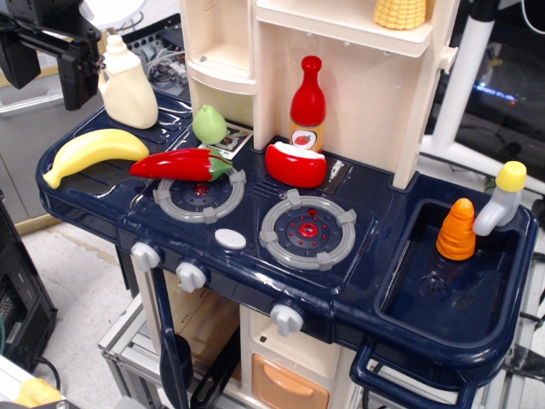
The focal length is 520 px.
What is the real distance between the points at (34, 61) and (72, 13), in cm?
7.0
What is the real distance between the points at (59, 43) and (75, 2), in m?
0.031
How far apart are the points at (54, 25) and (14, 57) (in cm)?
5.9
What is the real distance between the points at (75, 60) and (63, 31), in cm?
1.9
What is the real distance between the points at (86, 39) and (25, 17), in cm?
4.4
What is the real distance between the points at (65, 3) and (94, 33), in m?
0.036
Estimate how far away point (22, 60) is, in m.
0.400
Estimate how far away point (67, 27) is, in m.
0.355
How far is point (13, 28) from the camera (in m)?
0.377
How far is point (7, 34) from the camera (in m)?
0.376
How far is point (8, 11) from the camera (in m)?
0.354
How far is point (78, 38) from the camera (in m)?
0.351
